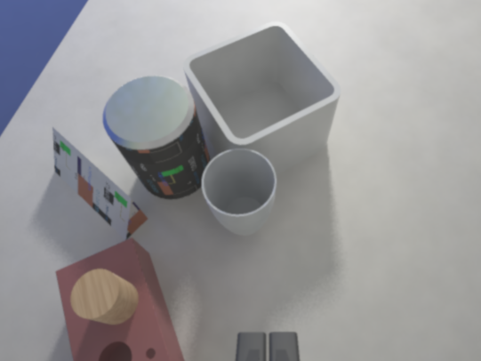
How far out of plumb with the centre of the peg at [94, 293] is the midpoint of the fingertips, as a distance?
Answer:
approximately 11.8 centimeters
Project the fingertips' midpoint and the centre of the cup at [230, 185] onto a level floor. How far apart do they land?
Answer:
approximately 12.0 centimeters
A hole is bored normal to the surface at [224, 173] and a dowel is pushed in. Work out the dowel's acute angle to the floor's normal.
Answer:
approximately 85 deg
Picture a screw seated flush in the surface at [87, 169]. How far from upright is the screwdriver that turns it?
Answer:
approximately 62 deg
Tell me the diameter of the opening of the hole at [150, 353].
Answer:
approximately 0.7 centimeters
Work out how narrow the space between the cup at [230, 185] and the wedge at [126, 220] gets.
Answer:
approximately 6.7 centimeters
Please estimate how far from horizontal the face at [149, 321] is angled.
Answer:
approximately 0 deg
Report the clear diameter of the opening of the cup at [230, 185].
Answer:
approximately 5.6 centimeters
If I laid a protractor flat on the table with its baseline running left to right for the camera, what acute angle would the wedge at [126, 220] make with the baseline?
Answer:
approximately 42 deg
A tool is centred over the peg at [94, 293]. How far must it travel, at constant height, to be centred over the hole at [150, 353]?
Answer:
approximately 4.6 centimeters
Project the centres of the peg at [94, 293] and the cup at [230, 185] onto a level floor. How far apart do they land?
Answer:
approximately 12.5 centimeters
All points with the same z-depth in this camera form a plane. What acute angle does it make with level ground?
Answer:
approximately 25 deg
